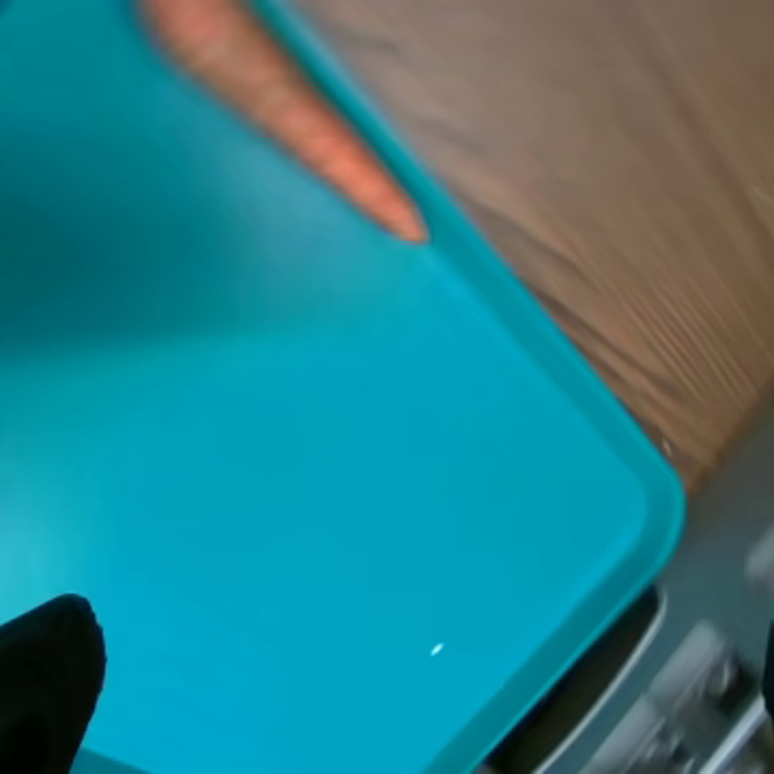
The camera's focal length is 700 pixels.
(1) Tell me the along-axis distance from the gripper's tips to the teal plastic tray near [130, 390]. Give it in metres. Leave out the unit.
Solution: 0.168
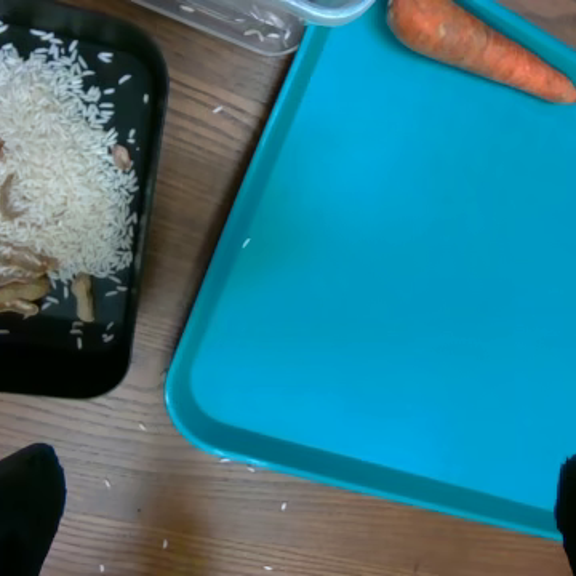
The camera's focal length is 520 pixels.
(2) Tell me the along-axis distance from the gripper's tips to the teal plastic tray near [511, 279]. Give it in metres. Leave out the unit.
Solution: 0.239
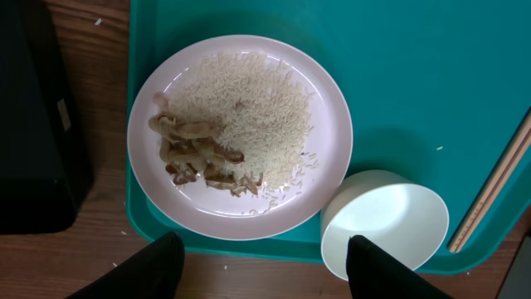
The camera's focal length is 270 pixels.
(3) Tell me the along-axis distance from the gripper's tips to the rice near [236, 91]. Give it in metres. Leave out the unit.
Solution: 0.141
